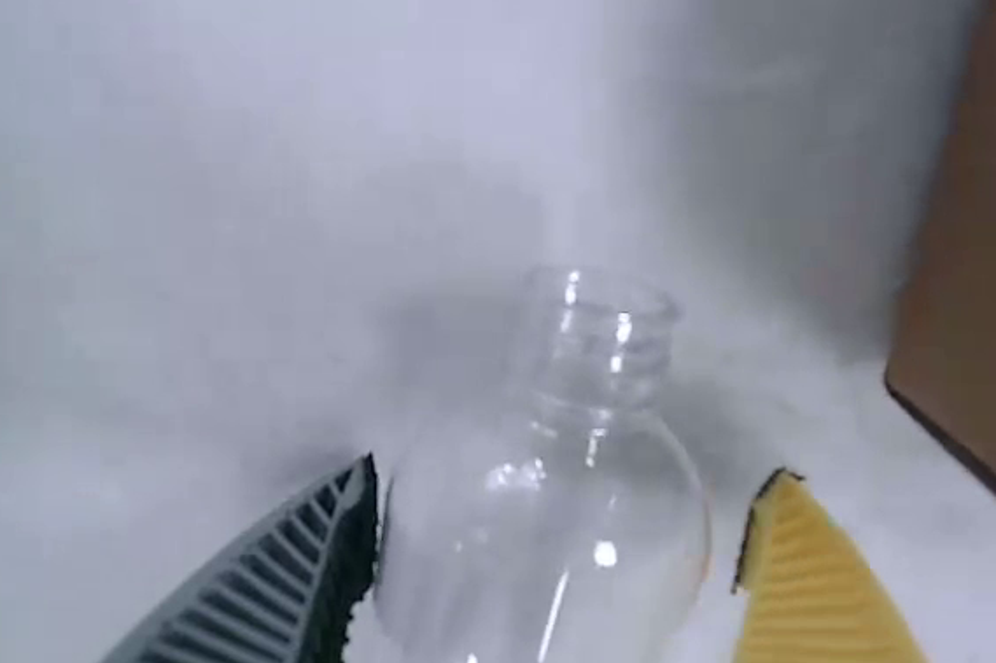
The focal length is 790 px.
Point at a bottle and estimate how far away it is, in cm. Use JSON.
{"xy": [547, 532], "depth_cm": 11.6}
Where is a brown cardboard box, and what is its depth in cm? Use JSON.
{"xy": [944, 354], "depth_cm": 10.0}
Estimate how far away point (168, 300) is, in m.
0.11
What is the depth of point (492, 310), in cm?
11.3
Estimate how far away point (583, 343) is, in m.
0.12
